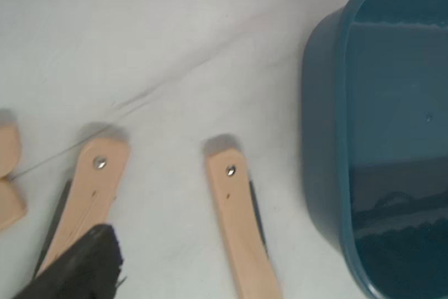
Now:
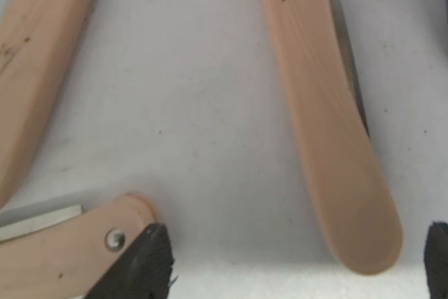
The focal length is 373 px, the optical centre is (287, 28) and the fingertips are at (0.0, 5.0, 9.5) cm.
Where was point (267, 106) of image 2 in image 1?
[213, 253]
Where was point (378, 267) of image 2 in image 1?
out of view
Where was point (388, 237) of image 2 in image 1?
out of view
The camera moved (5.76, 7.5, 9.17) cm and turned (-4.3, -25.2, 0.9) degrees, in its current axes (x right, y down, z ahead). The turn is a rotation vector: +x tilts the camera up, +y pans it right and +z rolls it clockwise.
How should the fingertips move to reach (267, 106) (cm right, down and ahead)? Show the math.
Same point in image 1: (213, 253)
Lens distortion: small
Without the rotation = (213, 253) rotated by (4.3, 25.2, -0.9) degrees = (383, 219)
Parallax in x = 383 - 267 = 116 px
Pixels from centre = 383 - 287 = 96 px
Depth = (focal length × move right - pixels from centre × move ahead) / parallax = (373 × 5.76 - 96 × 9.17) / 116 = (2148.48 - 880.32) / 116 = 1268.16 / 116 = 10.9 cm
Right of the camera ≈ -0.6 cm
Down from the camera ≈ 2.1 cm
Offset = (right, down, depth) - fingertips = (-0.6, 2.1, 10.9) - (0.0, 5.0, 9.5) = (-0.6, -2.9, 1.4) cm
Is that point where the fingertips would close? no
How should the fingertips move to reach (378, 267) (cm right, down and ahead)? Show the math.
Same point in image 1: out of view, so can't triangulate
Depth ≈ 10.2 cm
Right of the camera ≈ 2.5 cm
Down from the camera ≈ 6.1 cm
Offset = (right, down, depth) - fingertips = (2.5, 6.1, 10.2) - (0.0, 5.0, 9.5) = (2.5, 1.1, 0.7) cm
Is that point where the fingertips would close? maybe
